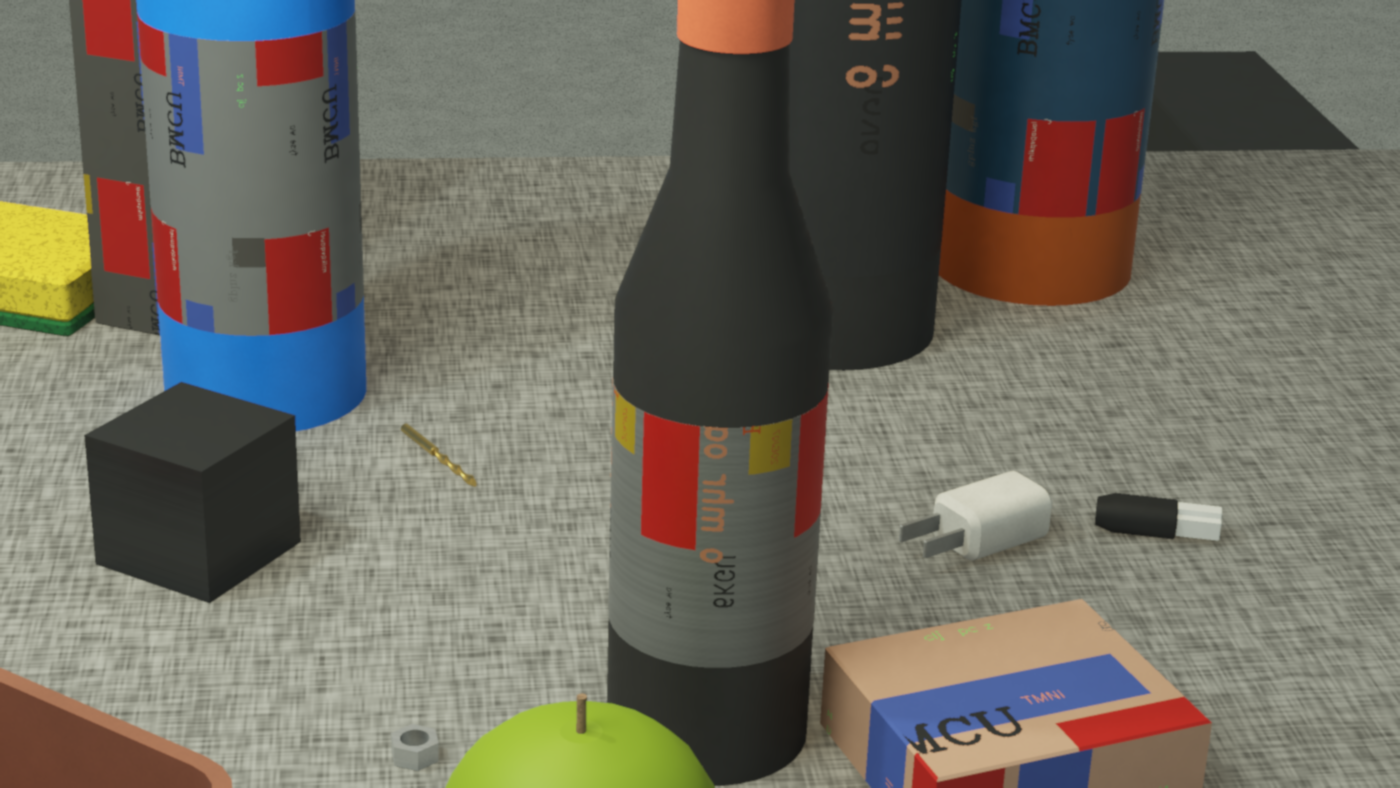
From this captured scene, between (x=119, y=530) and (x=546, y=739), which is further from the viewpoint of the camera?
(x=119, y=530)

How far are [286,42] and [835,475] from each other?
247 mm

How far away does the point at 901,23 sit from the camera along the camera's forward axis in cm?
88.9

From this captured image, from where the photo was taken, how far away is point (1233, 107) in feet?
11.699

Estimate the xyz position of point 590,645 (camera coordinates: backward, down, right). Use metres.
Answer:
(-0.755, 0.079, -0.035)

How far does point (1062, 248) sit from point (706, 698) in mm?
388

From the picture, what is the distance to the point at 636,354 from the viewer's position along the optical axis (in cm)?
64.1

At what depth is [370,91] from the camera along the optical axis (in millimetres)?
4167

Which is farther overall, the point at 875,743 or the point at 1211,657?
the point at 1211,657

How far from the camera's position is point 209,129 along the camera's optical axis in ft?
2.720

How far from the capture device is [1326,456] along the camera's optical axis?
2.928 feet

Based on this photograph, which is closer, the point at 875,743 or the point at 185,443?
the point at 875,743

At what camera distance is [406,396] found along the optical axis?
2.995 ft

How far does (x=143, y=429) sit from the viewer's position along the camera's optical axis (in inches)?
30.50

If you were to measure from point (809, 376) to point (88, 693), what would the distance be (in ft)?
0.807

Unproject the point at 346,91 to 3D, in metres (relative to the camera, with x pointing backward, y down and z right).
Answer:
(-0.849, -0.107, -0.125)

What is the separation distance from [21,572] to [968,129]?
1.414 ft

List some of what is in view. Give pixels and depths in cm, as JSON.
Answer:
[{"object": "box", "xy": [1011, 707], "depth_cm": 67.9}, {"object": "nut", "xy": [414, 747], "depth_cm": 68.9}]
